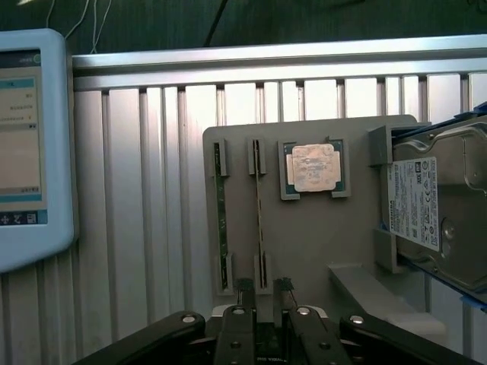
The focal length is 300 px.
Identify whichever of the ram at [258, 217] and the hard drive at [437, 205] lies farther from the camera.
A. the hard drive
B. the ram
B
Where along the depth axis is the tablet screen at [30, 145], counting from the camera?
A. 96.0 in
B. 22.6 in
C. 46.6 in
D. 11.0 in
D
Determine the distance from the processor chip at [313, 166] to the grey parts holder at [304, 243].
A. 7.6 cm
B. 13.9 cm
A
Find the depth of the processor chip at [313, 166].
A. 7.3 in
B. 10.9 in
B
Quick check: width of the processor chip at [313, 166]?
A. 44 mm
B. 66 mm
A
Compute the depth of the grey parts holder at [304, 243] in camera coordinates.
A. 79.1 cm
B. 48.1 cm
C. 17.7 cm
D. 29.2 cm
D
